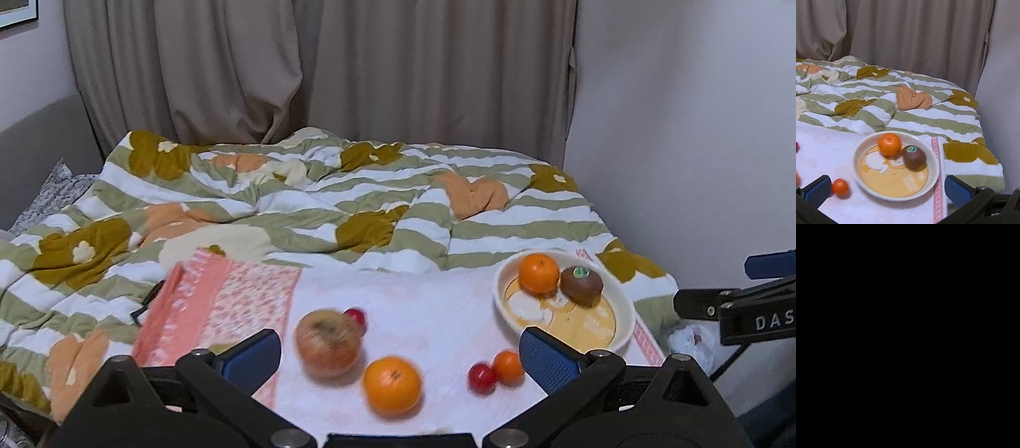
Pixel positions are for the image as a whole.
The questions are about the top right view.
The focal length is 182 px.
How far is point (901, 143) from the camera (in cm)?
47.6
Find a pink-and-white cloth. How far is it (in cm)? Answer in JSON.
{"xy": [826, 152], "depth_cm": 44.3}
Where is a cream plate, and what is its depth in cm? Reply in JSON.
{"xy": [928, 182], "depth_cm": 39.0}
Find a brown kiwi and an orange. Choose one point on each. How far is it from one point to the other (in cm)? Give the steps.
Brown kiwi: at (914, 157), depth: about 40.2 cm
Orange: at (889, 144), depth: about 42.6 cm
Difference across the image: about 6.1 cm
Depth difference = 42.6 - 40.2 = 2.4 cm
Straight-line distance = sqrt(difference across the image^2 + depth difference^2) = sqrt(6.1^2 + 2.4^2) = 6.6 cm
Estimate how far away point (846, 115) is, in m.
0.861
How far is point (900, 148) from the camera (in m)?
0.434
